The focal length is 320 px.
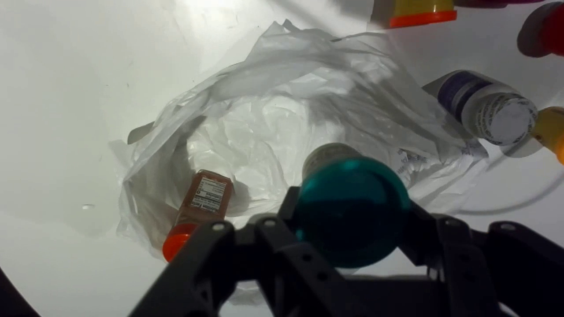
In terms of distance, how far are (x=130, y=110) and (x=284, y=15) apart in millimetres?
186

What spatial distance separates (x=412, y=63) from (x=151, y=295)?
301 millimetres

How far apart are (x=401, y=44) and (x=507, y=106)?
0.106 meters

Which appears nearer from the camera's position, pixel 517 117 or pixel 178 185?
pixel 517 117

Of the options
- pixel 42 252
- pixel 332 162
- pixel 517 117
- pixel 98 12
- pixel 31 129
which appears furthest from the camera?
pixel 42 252

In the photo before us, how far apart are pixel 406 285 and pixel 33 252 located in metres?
0.518

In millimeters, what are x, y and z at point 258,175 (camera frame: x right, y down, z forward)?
(-25, 16, 333)

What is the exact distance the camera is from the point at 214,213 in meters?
0.298

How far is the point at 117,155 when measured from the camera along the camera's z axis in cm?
36.5

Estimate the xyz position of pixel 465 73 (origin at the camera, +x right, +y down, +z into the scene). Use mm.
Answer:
(169, -81, 300)

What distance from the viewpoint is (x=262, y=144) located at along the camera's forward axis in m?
0.316

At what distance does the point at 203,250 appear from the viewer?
0.106 m

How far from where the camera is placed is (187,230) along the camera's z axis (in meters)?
0.268

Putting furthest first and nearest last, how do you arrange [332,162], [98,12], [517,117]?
1. [98,12]
2. [517,117]
3. [332,162]

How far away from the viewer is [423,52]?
302 millimetres

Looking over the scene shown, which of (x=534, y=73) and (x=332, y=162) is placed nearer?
(x=332, y=162)

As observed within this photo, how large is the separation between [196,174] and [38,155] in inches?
7.62

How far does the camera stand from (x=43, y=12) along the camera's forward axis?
294 mm

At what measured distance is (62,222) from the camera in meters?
0.415

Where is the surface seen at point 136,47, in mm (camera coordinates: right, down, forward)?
(-139, -108, 307)

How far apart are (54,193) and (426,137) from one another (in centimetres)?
42.2

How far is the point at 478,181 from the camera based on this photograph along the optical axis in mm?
368

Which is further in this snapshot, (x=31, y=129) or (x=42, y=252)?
(x=42, y=252)
